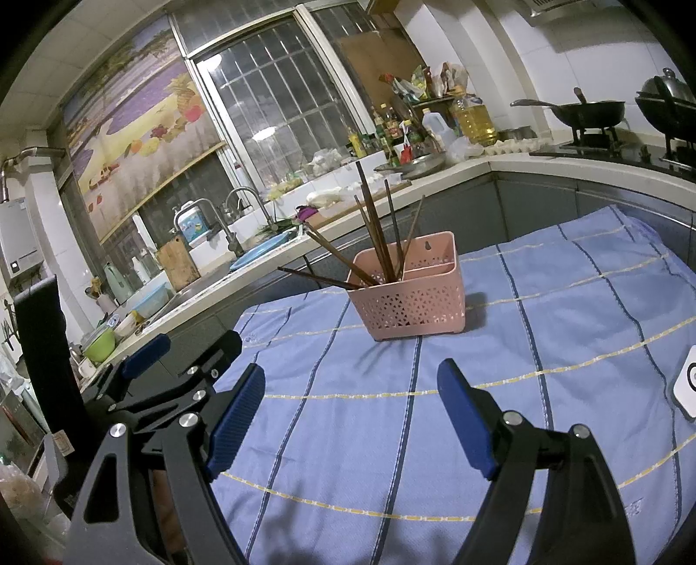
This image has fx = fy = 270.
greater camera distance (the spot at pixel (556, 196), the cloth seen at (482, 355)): the spot at pixel (556, 196)
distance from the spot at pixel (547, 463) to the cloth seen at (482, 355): 28.4 cm
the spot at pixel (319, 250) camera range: 82.6 cm
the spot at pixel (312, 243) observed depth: 81.1 cm
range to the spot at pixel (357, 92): 112.4 cm
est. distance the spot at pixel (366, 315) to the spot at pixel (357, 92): 133.4 cm
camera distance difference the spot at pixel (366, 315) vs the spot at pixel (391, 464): 15.3 cm
